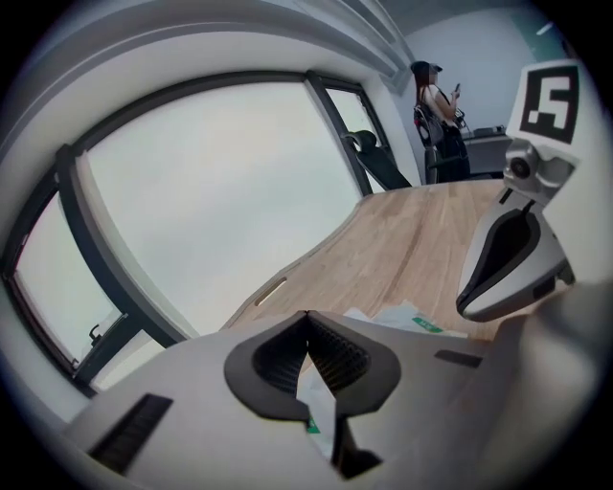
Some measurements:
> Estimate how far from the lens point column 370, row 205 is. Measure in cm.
The camera is 60.6 cm from point column 370, row 205.
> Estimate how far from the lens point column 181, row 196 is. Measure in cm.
The camera is 52.0 cm from point column 181, row 196.
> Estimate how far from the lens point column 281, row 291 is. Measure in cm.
The camera is 38.4 cm from point column 281, row 291.
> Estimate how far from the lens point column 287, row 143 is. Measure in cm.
The camera is 79.9 cm from point column 287, row 143.
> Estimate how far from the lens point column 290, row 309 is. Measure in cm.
The camera is 30.8 cm from point column 290, row 309.
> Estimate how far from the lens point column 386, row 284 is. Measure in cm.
The camera is 24.7 cm from point column 386, row 284.
